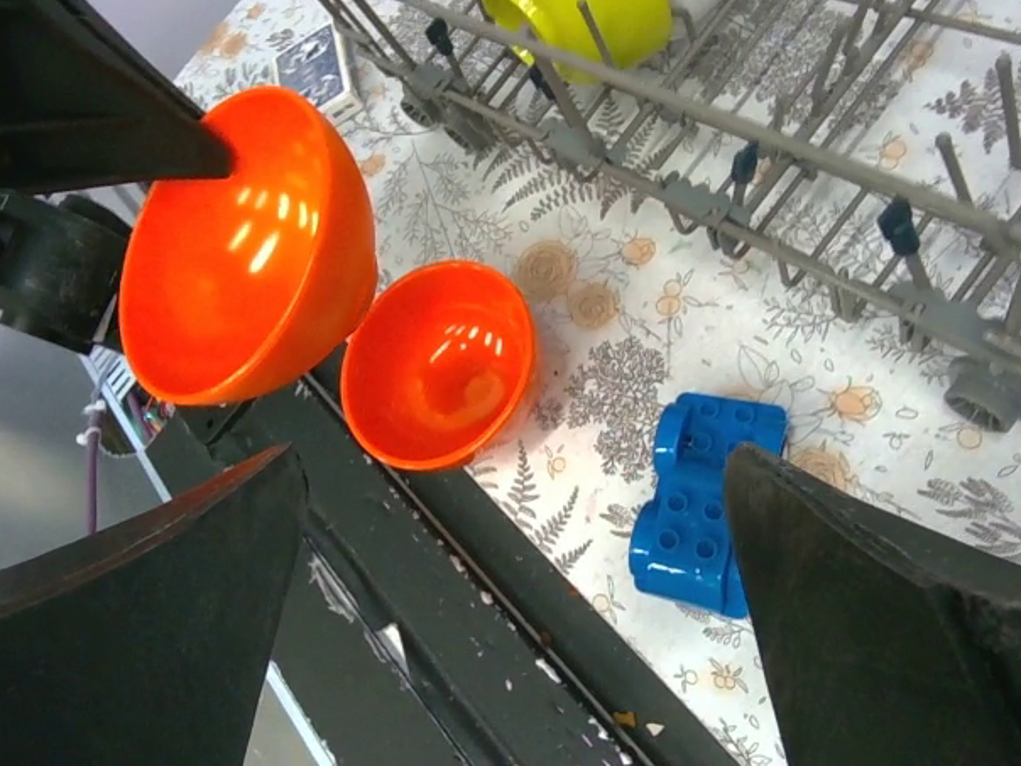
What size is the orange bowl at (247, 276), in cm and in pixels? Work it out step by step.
Physical size ≈ 10.8 cm
Edge pixels: (152, 394), (341, 138)
Apparent size = √((341 - 152)² + (394 - 138)²) = 318 px
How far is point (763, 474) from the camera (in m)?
0.12
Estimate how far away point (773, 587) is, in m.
0.12
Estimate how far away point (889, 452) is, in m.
0.32
